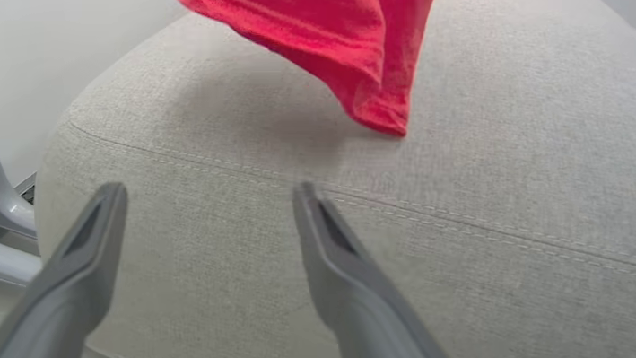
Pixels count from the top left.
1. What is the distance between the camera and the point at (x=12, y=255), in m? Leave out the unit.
0.506
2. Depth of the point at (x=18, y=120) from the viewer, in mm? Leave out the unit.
568
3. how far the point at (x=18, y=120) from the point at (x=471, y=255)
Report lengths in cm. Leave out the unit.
61.4
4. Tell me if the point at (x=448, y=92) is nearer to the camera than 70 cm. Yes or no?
yes
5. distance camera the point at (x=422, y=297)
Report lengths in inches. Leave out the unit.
10.3
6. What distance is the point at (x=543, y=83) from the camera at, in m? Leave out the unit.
0.347
